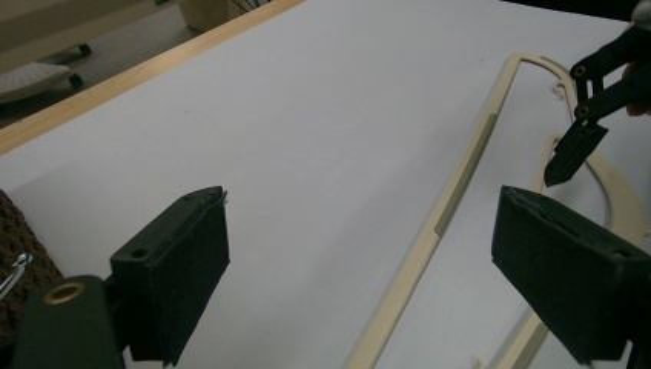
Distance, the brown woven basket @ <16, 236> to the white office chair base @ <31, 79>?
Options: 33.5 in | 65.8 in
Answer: 65.8 in
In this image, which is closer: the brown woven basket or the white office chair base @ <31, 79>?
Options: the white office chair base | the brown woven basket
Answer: the brown woven basket
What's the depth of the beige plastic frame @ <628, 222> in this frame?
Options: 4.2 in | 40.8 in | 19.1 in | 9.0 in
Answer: 9.0 in
